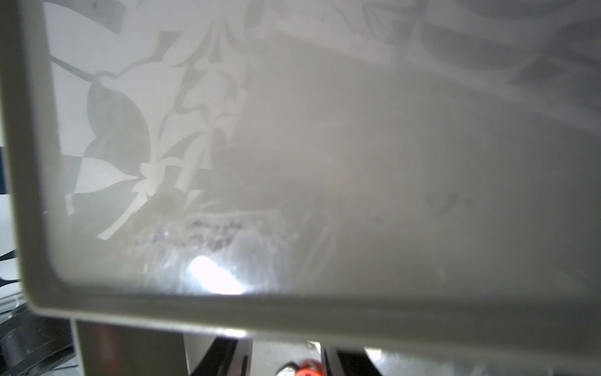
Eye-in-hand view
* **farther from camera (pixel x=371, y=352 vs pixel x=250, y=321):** pixel x=371, y=352
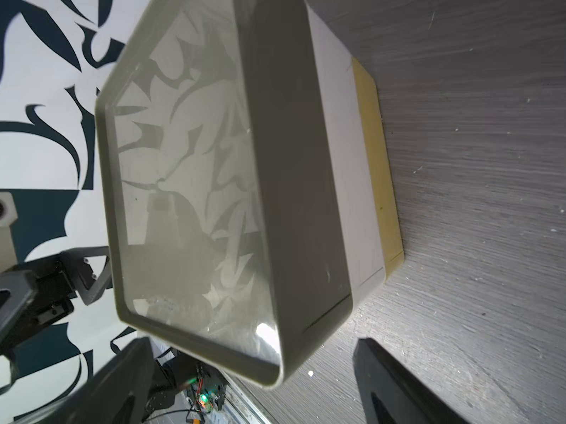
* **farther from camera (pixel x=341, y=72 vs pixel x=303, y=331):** pixel x=341, y=72
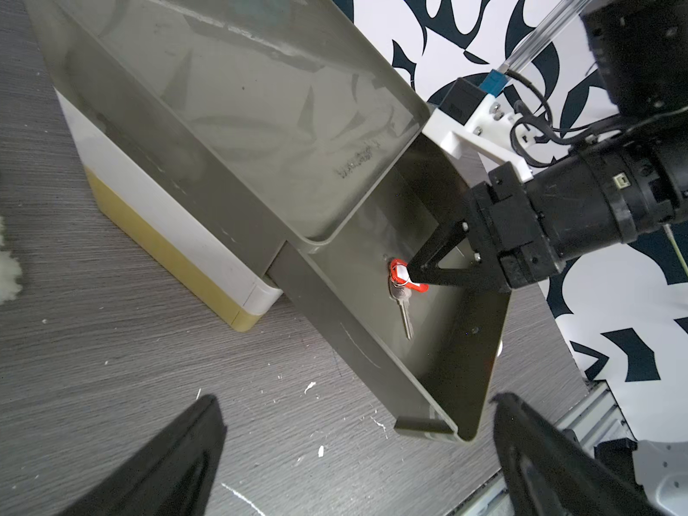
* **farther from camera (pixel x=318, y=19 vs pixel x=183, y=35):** pixel x=318, y=19
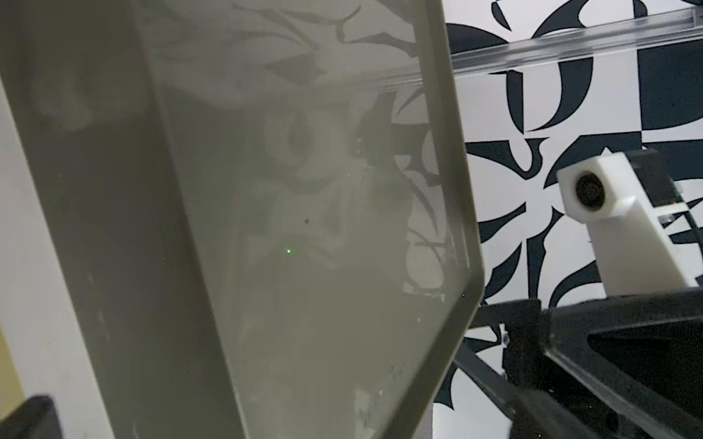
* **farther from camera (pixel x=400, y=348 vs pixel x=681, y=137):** pixel x=681, y=137
